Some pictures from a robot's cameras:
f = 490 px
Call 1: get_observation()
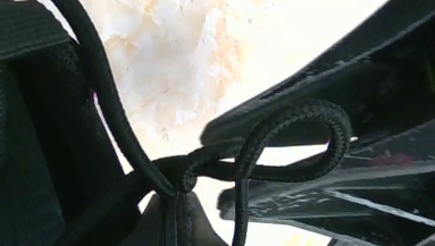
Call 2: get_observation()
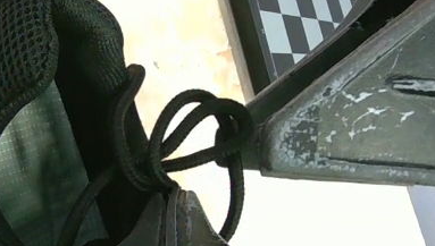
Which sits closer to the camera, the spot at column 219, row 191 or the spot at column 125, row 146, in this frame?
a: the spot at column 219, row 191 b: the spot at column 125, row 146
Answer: b: the spot at column 125, row 146
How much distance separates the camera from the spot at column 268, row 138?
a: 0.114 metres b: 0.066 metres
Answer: a: 0.114 metres
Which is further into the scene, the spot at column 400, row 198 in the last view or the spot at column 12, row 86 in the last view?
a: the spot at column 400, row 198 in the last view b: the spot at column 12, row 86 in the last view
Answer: a: the spot at column 400, row 198 in the last view
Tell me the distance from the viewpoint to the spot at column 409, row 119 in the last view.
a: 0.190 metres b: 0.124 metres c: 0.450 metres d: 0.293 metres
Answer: b: 0.124 metres
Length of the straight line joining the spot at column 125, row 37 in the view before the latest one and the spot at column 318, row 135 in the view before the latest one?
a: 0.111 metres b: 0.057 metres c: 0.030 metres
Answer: a: 0.111 metres
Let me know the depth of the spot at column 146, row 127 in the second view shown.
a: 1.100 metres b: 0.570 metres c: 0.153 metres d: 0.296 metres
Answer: d: 0.296 metres
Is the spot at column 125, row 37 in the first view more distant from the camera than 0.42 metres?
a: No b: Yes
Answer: a: No
